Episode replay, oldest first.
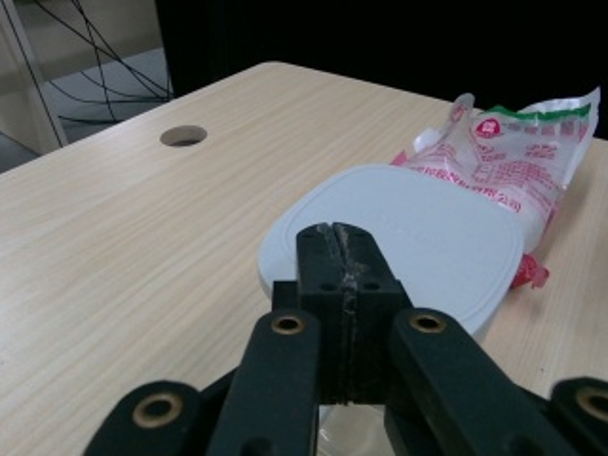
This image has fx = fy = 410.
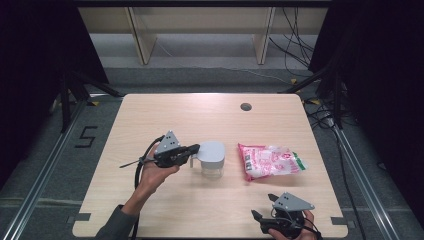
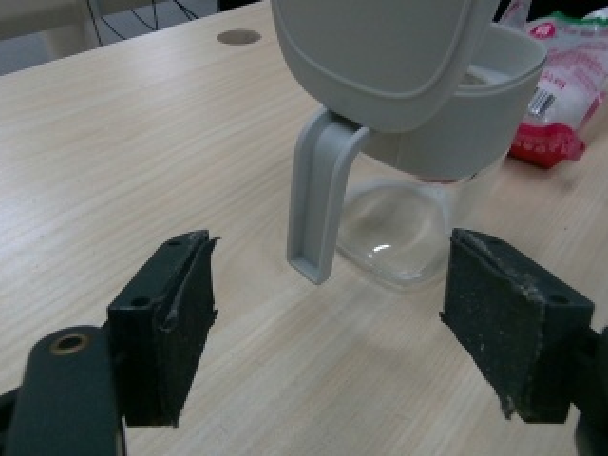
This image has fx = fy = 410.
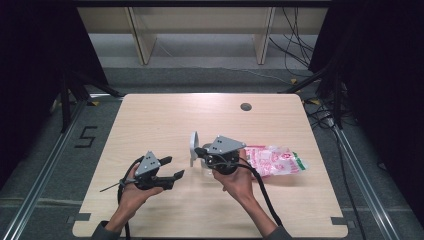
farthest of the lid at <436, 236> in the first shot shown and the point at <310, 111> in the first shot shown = point at <310, 111> in the first shot shown
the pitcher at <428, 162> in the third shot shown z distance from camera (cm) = 15.4
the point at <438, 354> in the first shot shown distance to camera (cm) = 6.5
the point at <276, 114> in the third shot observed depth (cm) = 32.9
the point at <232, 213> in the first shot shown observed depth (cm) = 33.2
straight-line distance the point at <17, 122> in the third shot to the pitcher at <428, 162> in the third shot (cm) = 31.1
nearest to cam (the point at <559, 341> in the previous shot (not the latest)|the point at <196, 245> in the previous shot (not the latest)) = point at <559, 341> in the previous shot (not the latest)
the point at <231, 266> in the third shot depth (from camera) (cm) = 21.1
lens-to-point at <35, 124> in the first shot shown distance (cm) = 156.1
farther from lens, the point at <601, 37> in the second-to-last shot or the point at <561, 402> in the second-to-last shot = point at <601, 37> in the second-to-last shot
